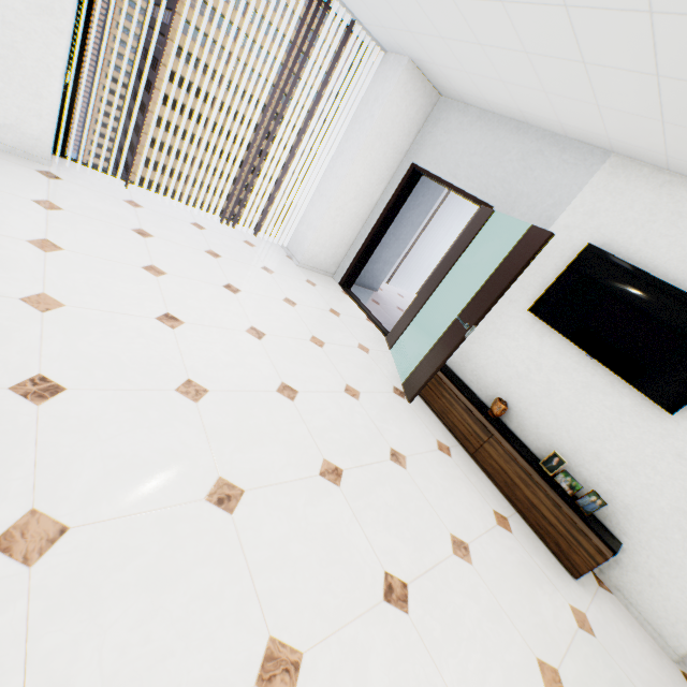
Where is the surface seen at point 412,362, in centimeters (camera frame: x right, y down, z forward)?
(83, 22, 409)

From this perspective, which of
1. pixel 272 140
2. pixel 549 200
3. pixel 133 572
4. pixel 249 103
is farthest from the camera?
pixel 272 140

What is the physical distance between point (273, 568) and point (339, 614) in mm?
380

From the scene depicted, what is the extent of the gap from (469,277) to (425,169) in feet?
5.90

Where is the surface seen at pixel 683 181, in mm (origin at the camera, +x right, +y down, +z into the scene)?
(2873, -1366, 2904)

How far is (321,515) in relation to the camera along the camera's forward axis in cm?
200

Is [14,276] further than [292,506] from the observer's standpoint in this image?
Yes

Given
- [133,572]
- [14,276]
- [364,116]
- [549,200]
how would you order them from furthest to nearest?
[364,116] > [549,200] > [14,276] > [133,572]

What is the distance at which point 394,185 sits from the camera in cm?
519

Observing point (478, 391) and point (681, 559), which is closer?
point (681, 559)

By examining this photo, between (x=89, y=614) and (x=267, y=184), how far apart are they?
7984cm

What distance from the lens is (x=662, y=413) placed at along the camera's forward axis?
2.84m

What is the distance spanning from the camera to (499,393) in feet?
12.4

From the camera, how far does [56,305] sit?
218 cm

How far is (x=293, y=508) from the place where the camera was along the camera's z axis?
6.35 ft

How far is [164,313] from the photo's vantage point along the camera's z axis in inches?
106

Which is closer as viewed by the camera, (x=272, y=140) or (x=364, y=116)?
(x=364, y=116)

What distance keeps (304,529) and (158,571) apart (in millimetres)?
728

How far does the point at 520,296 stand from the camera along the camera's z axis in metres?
3.74

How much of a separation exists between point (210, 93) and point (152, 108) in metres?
9.63

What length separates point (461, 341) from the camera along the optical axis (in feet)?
11.0

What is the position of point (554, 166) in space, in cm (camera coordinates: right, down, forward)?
(223, -187, 363)

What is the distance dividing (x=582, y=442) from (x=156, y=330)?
150 inches
